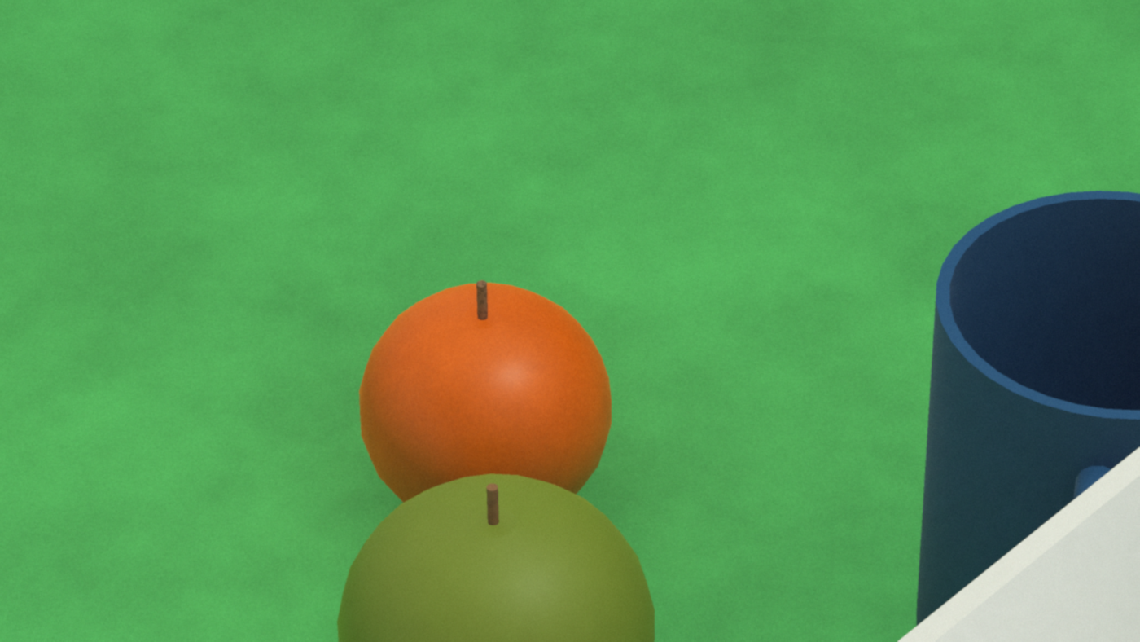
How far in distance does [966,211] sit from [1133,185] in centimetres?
4.7

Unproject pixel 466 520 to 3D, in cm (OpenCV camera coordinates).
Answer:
(-2.3, 4.4, 88.4)

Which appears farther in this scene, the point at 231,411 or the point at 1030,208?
the point at 231,411

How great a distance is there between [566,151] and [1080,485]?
272 millimetres

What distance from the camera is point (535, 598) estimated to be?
0.871 meters

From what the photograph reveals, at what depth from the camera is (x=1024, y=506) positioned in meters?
0.882

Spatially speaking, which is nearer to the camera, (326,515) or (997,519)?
(997,519)

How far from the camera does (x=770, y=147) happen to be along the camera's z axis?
43.20 inches

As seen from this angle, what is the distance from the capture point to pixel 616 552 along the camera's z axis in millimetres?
890

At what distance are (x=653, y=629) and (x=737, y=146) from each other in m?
0.231

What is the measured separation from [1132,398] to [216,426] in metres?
0.230

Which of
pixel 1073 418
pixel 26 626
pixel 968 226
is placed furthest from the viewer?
pixel 968 226

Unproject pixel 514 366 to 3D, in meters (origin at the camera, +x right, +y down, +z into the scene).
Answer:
(-0.013, 0.011, 0.944)

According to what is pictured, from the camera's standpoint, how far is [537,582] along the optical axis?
873mm

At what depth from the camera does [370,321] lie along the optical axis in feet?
3.416

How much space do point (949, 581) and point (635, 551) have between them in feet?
0.295

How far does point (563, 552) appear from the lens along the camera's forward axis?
879 mm

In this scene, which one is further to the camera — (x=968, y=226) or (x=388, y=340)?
(x=968, y=226)

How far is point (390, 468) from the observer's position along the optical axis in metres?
0.956

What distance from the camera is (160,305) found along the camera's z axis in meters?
1.047

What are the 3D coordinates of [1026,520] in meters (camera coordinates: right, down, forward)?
(0.101, 0.044, 0.884)

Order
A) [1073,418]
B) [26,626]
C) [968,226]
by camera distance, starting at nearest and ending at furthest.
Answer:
[1073,418] → [26,626] → [968,226]

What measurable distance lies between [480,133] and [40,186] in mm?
121
